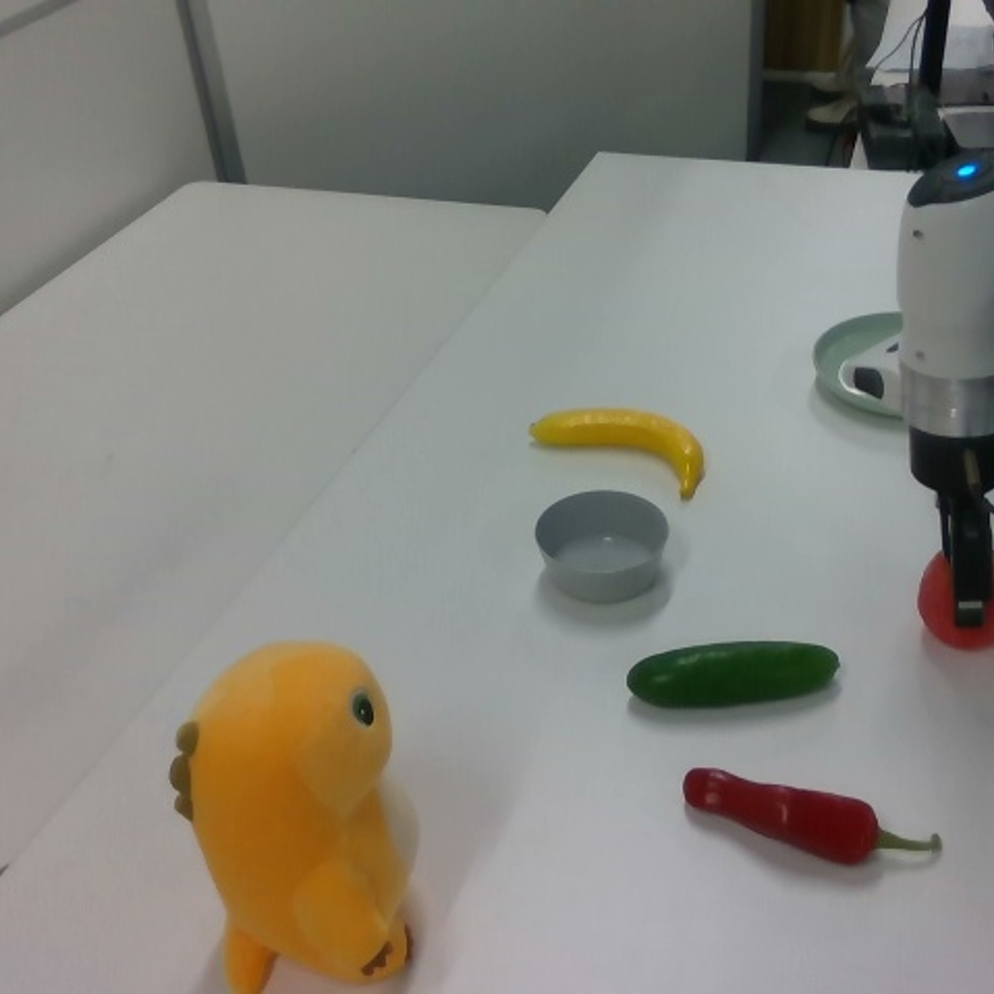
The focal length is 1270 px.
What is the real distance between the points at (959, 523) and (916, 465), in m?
0.05
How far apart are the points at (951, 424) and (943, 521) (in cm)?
10.0
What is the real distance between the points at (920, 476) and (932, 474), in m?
0.01
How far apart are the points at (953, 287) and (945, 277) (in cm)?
0.9
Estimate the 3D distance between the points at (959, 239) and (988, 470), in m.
0.18
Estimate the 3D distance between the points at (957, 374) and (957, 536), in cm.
12.3
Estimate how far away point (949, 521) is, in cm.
94.5
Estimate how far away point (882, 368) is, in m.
0.92
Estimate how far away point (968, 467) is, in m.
0.90
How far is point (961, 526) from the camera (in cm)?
92.9
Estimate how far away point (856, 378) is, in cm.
94.9
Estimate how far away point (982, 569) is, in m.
0.91
